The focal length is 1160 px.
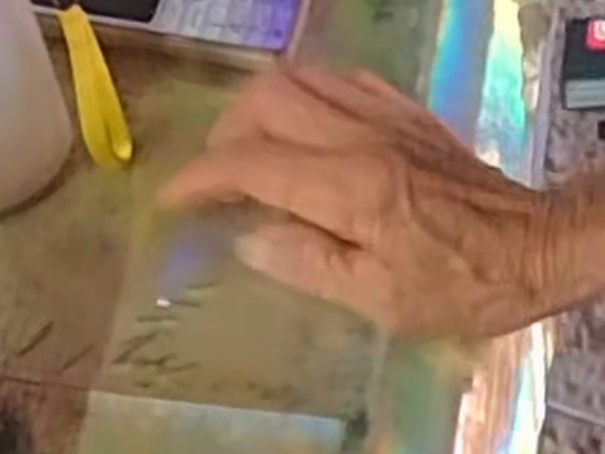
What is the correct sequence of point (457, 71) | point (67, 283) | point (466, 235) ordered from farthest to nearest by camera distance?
point (457, 71) → point (67, 283) → point (466, 235)

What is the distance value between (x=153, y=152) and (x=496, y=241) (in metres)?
0.133

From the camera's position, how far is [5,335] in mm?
383

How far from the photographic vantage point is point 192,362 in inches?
14.80

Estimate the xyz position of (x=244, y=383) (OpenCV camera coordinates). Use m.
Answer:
(-0.018, 0.049, 0.371)

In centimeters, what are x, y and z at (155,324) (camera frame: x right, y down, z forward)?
(-4.8, 3.2, 38.4)

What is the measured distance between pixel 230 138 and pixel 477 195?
0.083 m

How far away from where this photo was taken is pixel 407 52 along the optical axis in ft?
1.435

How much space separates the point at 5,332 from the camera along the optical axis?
0.384 meters

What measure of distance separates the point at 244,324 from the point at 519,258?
3.62 inches

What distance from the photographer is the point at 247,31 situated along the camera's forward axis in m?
0.425

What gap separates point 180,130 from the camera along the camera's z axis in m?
0.428

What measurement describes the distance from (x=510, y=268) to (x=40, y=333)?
153mm

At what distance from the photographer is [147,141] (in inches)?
16.64

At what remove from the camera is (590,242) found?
14.00 inches

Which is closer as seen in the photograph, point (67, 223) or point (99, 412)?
point (99, 412)

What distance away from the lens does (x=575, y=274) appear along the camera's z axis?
0.355m

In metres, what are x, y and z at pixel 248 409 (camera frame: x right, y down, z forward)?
(-0.017, 0.056, 0.365)

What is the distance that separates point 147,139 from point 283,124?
0.228ft

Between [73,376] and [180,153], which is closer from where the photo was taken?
[73,376]

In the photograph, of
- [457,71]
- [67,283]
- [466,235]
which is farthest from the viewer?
[457,71]

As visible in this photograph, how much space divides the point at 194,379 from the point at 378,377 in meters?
0.058
